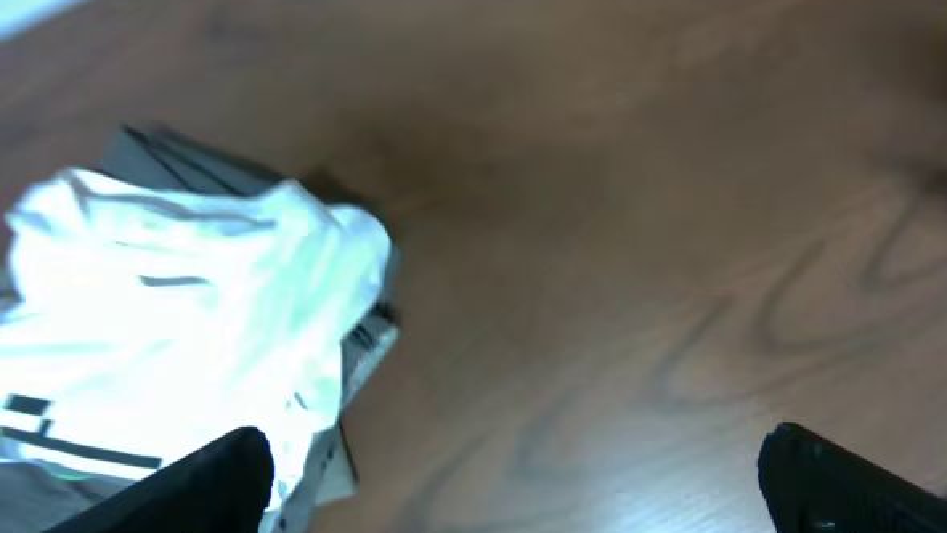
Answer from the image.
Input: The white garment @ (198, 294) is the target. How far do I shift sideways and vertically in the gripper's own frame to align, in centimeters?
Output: You'd move 20.4 centimeters to the left and 8.9 centimeters down.
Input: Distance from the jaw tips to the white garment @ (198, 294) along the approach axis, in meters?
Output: I'd say 0.219 meters.
